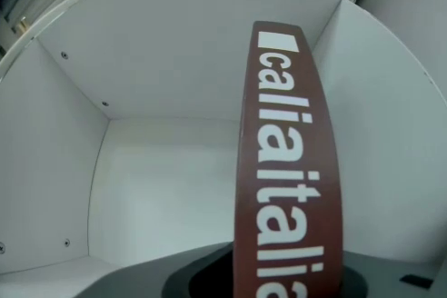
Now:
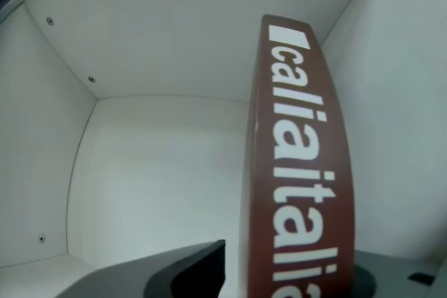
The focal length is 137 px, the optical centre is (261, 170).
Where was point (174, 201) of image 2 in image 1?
[195, 205]
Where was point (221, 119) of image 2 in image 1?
[227, 137]
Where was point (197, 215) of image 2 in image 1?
[214, 216]
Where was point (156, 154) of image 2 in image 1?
[178, 169]
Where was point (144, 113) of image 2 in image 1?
[163, 135]
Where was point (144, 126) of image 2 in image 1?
[164, 147]
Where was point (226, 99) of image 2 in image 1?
[230, 119]
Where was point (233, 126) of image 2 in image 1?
[237, 142]
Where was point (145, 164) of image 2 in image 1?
[169, 178]
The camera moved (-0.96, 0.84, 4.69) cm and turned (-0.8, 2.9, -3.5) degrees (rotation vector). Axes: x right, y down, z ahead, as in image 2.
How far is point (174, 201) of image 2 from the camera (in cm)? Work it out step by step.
Match in image 1: (195, 205)
Lens distortion: too large to triangulate
Depth by eye: about 16.1 cm
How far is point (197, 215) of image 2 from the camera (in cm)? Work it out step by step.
Match in image 1: (214, 216)
Lens distortion: too large to triangulate
Depth by eye: about 16.5 cm
